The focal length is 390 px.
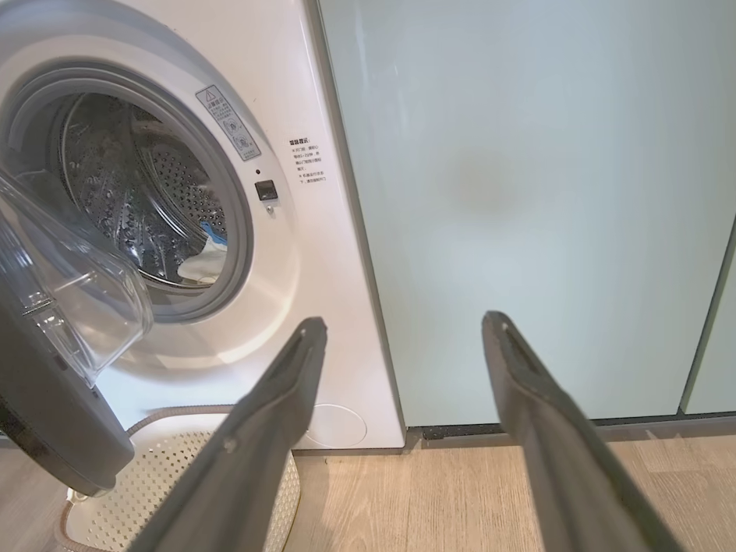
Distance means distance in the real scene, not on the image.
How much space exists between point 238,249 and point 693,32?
1.731ft

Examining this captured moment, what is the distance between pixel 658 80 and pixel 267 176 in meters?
0.408

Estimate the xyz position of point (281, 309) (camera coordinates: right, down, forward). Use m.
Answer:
(-0.118, 0.045, 0.535)

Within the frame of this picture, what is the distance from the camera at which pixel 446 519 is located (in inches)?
21.46

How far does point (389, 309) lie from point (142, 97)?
0.360 m

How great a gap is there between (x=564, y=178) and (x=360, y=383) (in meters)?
0.388

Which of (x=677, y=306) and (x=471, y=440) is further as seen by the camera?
(x=471, y=440)

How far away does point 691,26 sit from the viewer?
0.979 feet

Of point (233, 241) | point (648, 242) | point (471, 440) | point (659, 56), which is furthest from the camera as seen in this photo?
point (471, 440)

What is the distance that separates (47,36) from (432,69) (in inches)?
15.38

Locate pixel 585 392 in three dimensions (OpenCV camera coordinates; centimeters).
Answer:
(31.2, 16.9, 52.3)

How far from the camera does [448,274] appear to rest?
457 mm

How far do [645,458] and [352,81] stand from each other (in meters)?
0.688

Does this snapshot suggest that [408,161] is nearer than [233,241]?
Yes

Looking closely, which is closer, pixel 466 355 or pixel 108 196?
pixel 466 355

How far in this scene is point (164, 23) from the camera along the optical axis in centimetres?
37.0

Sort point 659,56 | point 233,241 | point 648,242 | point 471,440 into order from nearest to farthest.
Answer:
point 659,56
point 648,242
point 233,241
point 471,440

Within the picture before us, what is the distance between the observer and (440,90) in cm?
35.9

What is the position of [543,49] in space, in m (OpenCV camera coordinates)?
(0.158, -0.206, 0.328)

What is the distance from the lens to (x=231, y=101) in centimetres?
40.7

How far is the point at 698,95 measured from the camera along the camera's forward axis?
12.75 inches

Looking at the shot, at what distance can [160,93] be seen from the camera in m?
0.414

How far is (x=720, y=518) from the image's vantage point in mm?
458
